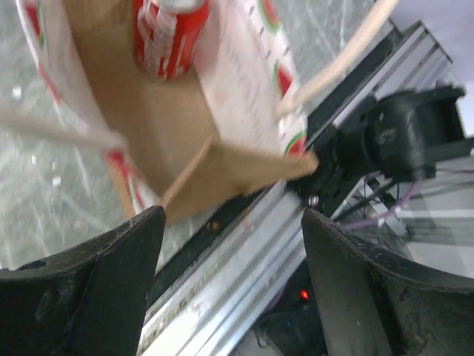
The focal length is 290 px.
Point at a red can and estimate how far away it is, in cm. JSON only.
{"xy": [168, 25], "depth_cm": 23.2}
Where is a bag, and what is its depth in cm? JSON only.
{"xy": [208, 144], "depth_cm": 17.4}
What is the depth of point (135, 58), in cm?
30.6
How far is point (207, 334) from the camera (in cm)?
30.5
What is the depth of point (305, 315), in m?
0.346
